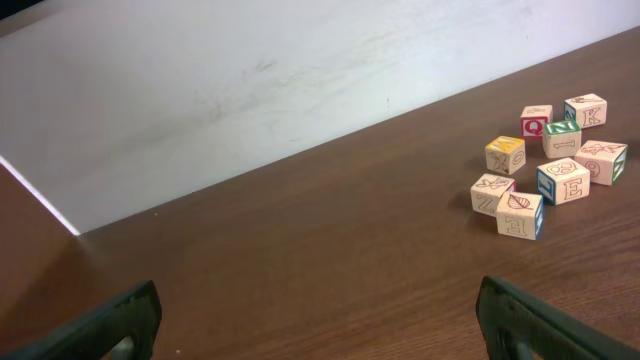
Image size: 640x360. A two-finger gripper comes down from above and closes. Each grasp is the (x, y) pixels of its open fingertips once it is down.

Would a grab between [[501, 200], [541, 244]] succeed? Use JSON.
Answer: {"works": false, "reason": "finger_hits_object"}

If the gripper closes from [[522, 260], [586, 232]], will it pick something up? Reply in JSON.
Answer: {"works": false, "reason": "misses"}

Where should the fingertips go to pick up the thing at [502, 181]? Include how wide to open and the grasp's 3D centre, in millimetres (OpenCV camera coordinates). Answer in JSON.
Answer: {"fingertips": [[481, 233], [556, 207]], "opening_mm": 72, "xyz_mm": [183, 37, 300]}

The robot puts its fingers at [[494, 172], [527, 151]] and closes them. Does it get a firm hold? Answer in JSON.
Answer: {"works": true}

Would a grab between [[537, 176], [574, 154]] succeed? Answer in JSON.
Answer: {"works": false, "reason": "misses"}

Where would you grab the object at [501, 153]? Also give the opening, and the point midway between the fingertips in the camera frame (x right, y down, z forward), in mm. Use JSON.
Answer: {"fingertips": [[482, 158], [533, 160]], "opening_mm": 55, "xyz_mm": [218, -26, 382]}

